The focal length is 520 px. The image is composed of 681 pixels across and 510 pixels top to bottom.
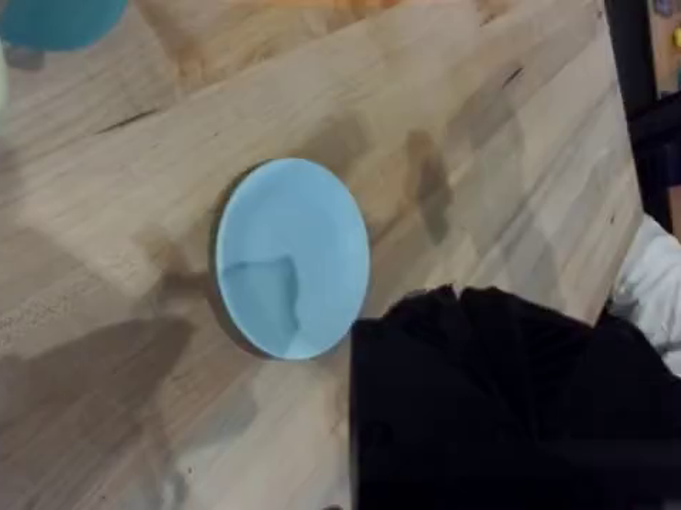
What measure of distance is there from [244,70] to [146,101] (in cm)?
6.3

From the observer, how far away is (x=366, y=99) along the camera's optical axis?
35.4 centimetres

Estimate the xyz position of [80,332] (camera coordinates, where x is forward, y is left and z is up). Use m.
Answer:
(0.215, 0.109, -0.032)

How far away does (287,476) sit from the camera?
11.52 inches

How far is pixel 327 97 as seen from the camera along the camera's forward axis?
12.86 inches

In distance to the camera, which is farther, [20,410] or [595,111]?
[595,111]

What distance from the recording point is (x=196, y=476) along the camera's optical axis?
0.25 m

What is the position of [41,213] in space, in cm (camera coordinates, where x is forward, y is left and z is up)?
(20.6, 11.9, 1.7)

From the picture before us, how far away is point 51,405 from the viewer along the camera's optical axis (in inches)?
8.11

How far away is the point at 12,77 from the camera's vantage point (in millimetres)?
201

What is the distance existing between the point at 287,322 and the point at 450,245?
0.19 meters

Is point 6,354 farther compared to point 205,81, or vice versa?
point 205,81

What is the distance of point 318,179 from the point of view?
308mm

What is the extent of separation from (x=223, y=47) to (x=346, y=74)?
95 mm

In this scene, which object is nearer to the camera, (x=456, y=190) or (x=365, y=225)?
(x=365, y=225)

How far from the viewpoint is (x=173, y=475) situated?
0.24m

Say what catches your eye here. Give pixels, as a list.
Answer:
- teal plate (58, 17)

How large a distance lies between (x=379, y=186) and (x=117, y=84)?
18.4 cm
